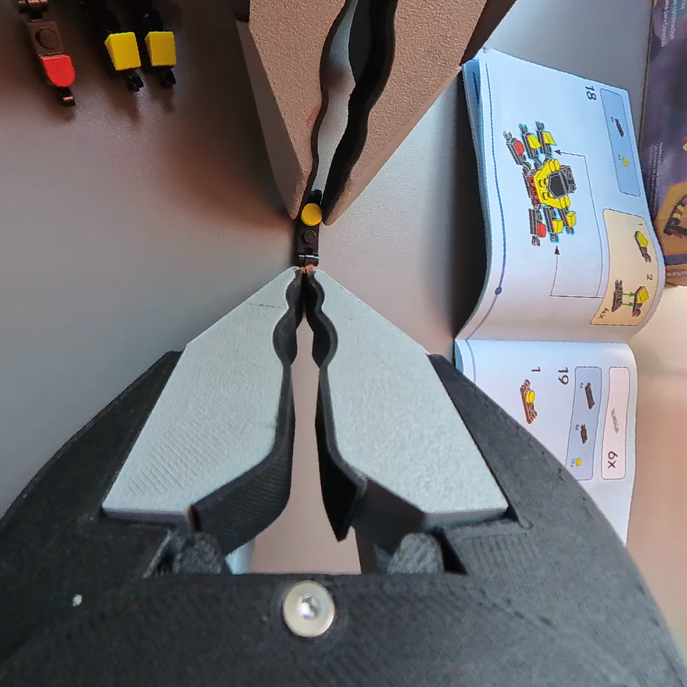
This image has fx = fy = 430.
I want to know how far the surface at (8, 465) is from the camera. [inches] I'd say 4.9 inches.
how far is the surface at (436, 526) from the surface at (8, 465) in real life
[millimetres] Close to 131 millimetres.
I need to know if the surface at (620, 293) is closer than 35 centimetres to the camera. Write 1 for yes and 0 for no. 1
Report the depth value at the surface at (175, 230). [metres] About 0.140 metres.
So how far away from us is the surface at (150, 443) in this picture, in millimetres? It's 73 millimetres away.
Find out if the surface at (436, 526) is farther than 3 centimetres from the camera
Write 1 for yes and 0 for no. 1
